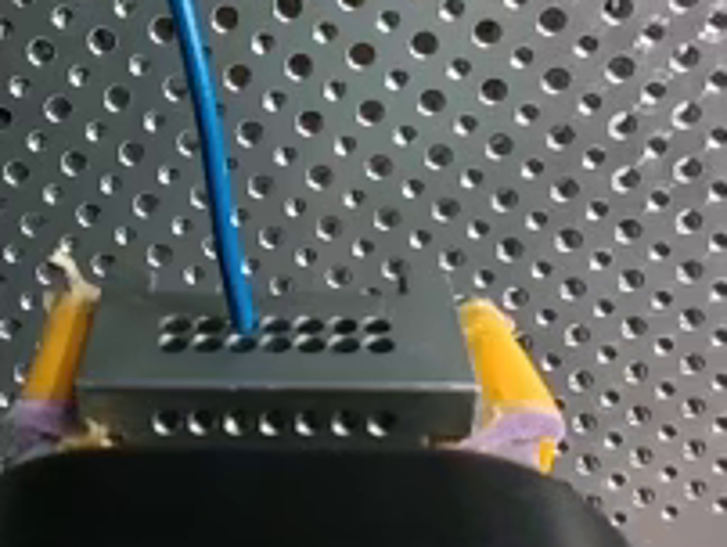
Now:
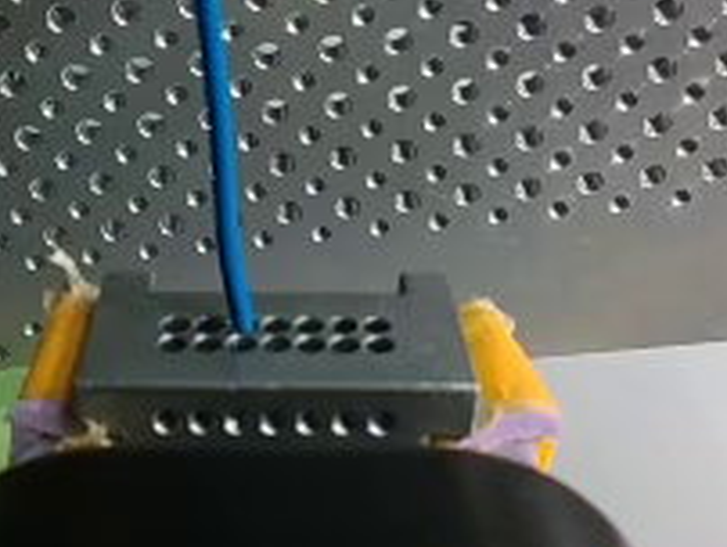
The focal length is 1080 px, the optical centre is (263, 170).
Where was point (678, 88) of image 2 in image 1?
[709, 420]
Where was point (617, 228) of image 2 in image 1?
[670, 531]
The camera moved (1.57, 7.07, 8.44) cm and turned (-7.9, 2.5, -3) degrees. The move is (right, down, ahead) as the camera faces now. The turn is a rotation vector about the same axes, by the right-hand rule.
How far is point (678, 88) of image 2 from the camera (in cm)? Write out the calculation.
Match in image 1: (709, 420)
Lens distortion: small
Without the rotation = (709, 420) rotated by (7.9, -2.5, 3) degrees = (636, 285)
Shift in y = 285 - 88 = 197 px
Pixels from centre = 285 - 170 = 115 px
Depth = (focal length · move down - pixels from centre · move ahead) / shift = (1080 · 7.07 - 115 · 8.44) / 197 = (7635.6 - 970.6) / 197 = 6665 / 197 = 33.8 cm
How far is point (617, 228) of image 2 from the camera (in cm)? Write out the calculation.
Match in image 1: (670, 531)
Lens distortion: small
Without the rotation = (670, 531) rotated by (7.9, -2.5, 3) degrees = (589, 386)
Shift in y = 386 - 228 = 158 px
Pixels from centre = 386 - 170 = 216 px
Depth = (focal length · move down - pixels from centre · move ahead) / shift = (1080 · 7.07 - 216 · 8.44) / 158 = (7635.6 - 1823.04) / 158 = 5812.56 / 158 = 36.8 cm
